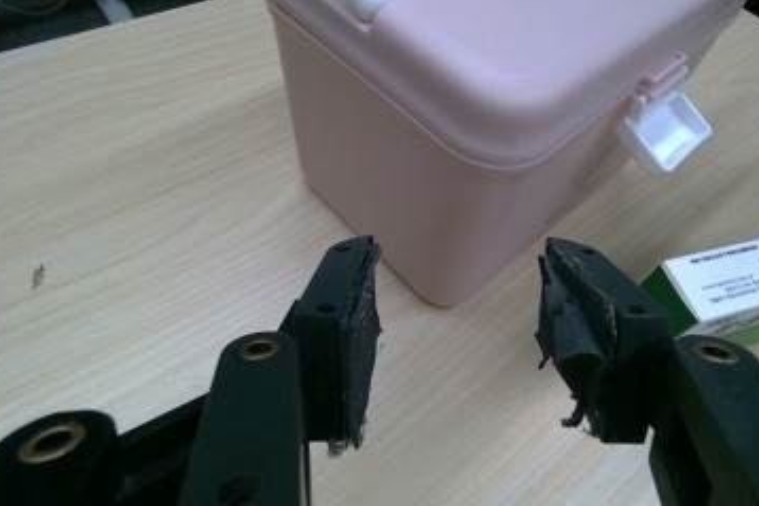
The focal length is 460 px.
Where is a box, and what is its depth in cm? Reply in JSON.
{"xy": [463, 98], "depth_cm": 15.3}
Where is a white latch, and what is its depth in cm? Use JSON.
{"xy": [664, 130], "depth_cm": 21.0}
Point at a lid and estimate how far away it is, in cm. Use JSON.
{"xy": [505, 70], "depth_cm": 15.1}
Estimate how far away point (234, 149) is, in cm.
32.1
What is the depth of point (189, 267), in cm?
26.8
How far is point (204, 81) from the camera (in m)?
0.356
